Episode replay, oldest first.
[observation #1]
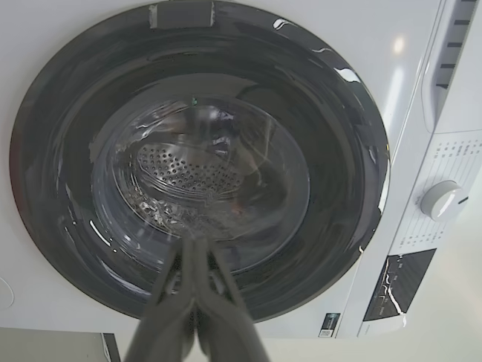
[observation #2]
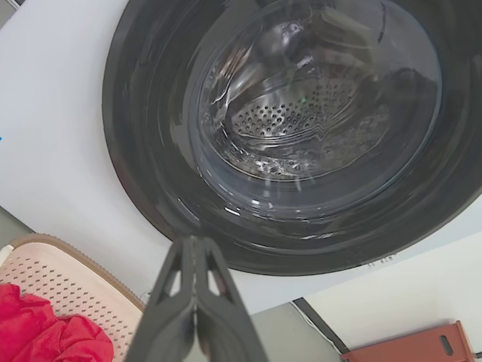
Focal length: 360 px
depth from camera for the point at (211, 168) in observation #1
Approximately 0.59 meters
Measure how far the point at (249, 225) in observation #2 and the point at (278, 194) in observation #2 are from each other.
Approximately 0.07 meters
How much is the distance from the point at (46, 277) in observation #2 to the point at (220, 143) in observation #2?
Approximately 0.32 meters
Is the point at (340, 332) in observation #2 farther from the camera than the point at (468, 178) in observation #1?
Yes
